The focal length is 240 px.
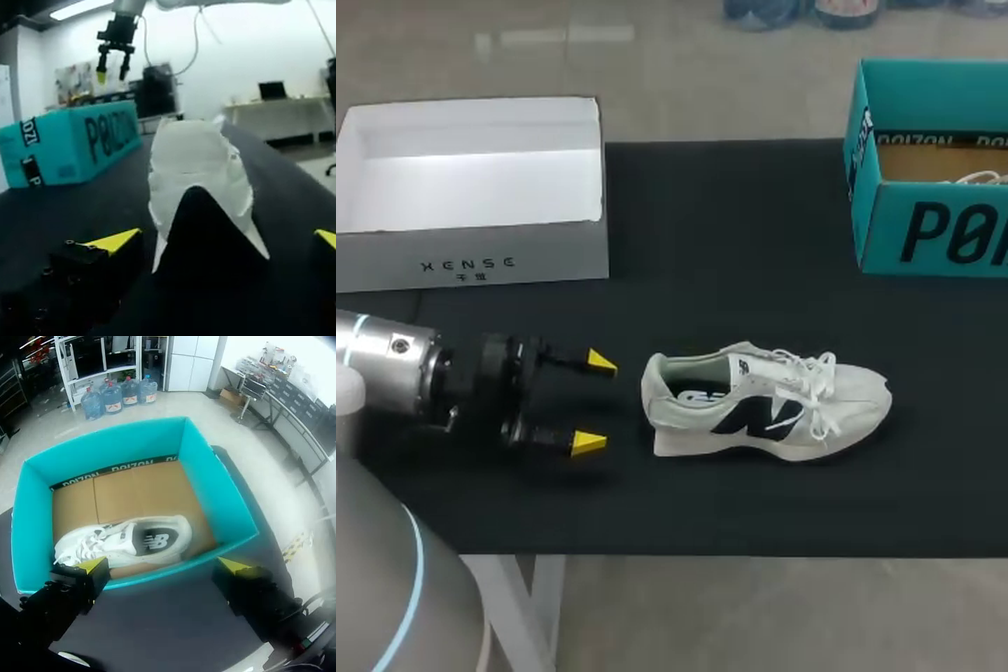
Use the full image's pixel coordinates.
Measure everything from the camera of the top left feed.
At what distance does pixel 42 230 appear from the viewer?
30.3cm

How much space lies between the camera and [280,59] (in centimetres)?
274.2

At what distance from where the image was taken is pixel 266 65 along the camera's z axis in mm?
2804

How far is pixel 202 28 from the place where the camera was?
2838 millimetres

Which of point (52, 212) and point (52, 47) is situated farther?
point (52, 47)

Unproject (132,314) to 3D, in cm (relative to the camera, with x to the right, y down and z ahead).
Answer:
(-3.2, 10.6, 15.1)

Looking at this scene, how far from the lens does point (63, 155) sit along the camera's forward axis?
0.479 meters

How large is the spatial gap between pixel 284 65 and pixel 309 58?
1.384ft

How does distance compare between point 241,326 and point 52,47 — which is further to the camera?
point 52,47

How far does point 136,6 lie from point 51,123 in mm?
358

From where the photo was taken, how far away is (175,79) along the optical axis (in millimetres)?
3071

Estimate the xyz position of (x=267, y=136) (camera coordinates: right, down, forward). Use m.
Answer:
(1.420, -0.437, 3.175)

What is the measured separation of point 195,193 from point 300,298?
102 millimetres

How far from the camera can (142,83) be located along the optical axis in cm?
282.9

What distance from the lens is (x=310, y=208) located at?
0.747ft

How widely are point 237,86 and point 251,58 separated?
444 millimetres

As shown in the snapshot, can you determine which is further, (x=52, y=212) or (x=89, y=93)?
(x=89, y=93)

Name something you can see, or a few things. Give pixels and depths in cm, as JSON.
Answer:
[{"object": "shoe", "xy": [196, 232], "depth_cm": 14.8}]
